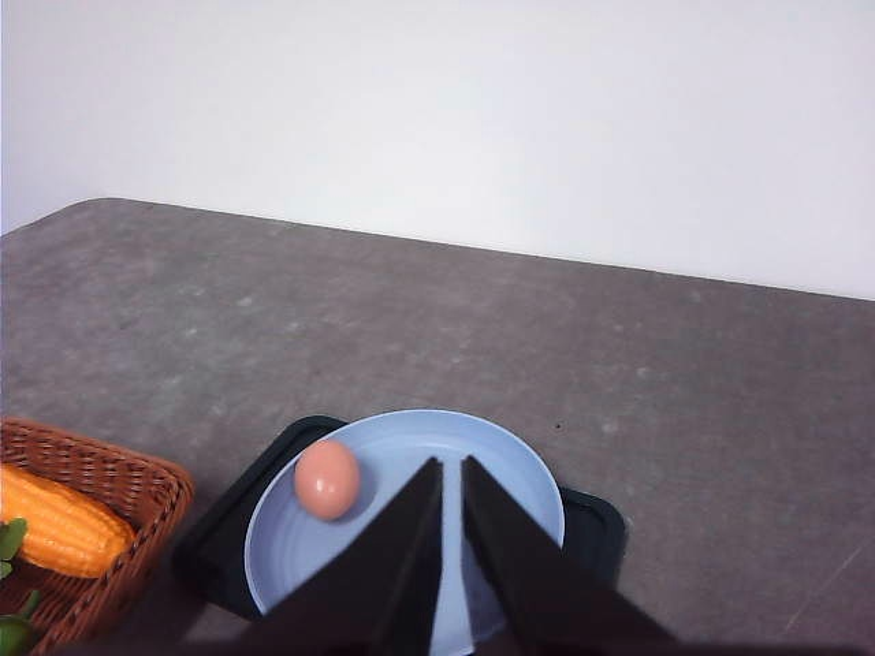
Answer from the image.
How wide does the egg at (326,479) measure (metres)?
About 0.043 metres
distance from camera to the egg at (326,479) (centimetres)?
About 40.9 centimetres
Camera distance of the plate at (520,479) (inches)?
About 16.9 inches
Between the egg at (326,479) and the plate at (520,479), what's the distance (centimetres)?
About 13.3 centimetres
